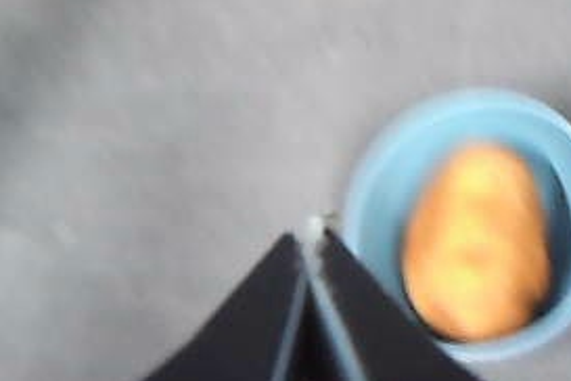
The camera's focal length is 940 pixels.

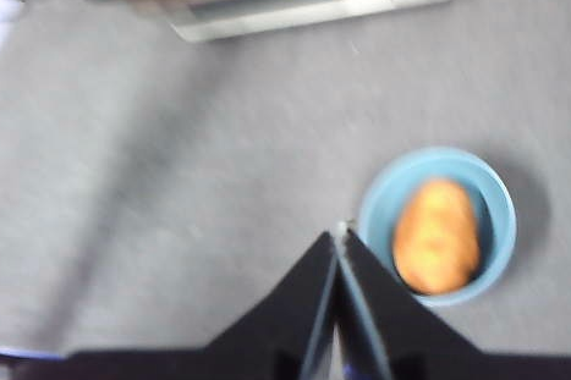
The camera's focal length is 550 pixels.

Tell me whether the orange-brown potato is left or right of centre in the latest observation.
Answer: right
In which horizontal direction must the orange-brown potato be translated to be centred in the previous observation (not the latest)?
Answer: left
